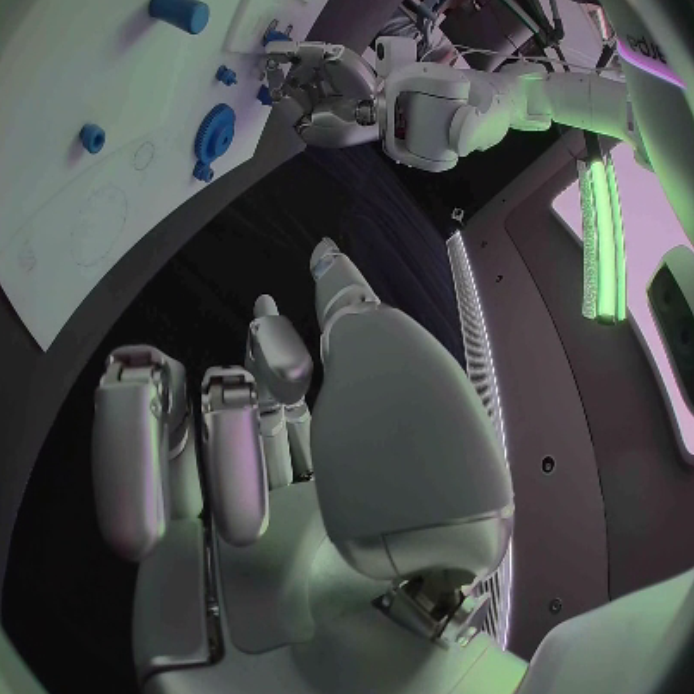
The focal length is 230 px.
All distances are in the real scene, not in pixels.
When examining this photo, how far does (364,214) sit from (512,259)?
1.393 m

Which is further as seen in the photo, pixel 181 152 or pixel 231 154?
pixel 231 154

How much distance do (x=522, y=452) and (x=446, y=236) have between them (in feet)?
7.271

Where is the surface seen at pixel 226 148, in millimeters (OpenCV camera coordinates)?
(-140, -190, 213)

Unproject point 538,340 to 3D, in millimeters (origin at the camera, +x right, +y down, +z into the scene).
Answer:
(1268, -34, 1247)

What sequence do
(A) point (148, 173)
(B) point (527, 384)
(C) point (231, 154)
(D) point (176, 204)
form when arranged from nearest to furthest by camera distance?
1. (A) point (148, 173)
2. (D) point (176, 204)
3. (C) point (231, 154)
4. (B) point (527, 384)

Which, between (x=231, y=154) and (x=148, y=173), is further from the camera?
(x=231, y=154)

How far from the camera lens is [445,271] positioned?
2229 mm

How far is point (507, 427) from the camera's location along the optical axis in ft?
3.821

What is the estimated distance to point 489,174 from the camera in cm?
220.1

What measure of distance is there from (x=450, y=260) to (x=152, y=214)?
2762 mm

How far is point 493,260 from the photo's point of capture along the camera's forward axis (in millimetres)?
1904

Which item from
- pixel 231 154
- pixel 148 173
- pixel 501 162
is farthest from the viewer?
pixel 501 162

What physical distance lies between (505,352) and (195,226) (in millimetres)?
1755

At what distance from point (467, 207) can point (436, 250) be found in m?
0.726

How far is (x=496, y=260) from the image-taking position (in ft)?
6.129

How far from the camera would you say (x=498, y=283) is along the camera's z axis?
1740mm

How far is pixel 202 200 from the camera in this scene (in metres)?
0.285

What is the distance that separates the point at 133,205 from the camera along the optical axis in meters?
0.143

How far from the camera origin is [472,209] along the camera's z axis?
7.915ft

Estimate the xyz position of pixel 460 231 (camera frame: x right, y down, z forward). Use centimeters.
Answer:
(140.2, -111.9, 252.8)

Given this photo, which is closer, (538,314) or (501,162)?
(538,314)

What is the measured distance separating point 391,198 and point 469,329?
1.181 metres
